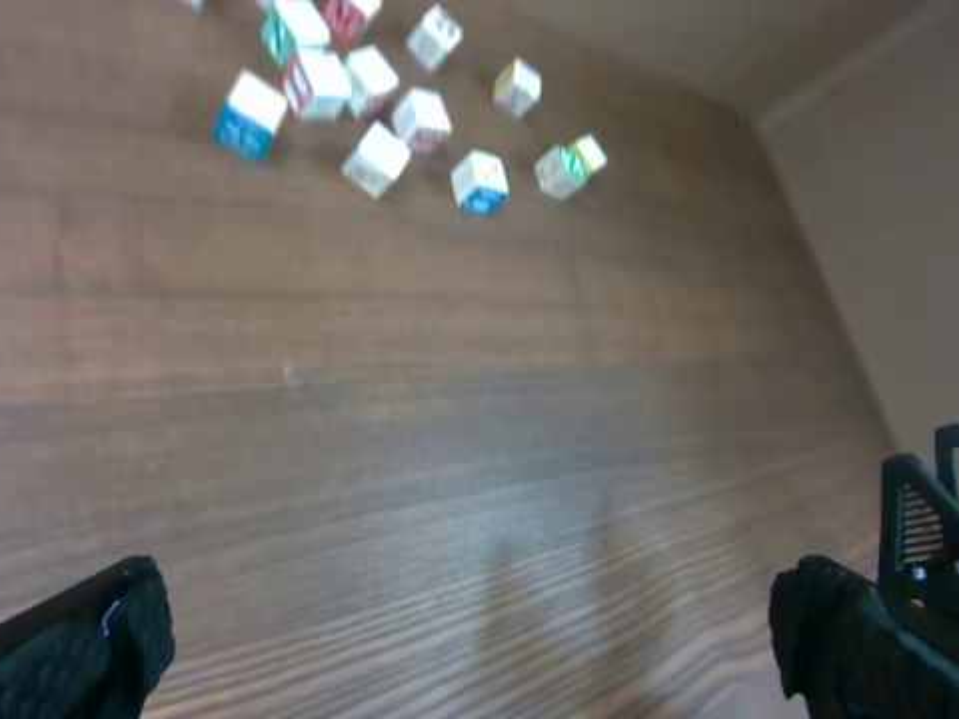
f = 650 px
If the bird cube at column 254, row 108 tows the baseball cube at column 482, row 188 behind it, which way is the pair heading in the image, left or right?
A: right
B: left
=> B
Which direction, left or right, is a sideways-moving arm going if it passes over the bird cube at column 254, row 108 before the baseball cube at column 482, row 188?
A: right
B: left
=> A
